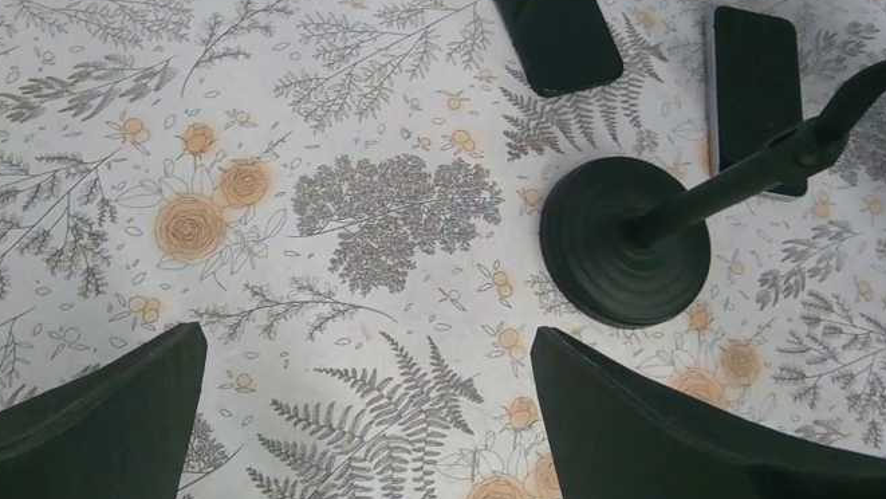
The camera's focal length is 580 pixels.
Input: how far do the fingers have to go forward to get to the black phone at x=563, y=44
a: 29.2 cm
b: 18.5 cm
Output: a: 29.2 cm
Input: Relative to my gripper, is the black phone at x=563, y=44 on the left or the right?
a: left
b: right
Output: b: right
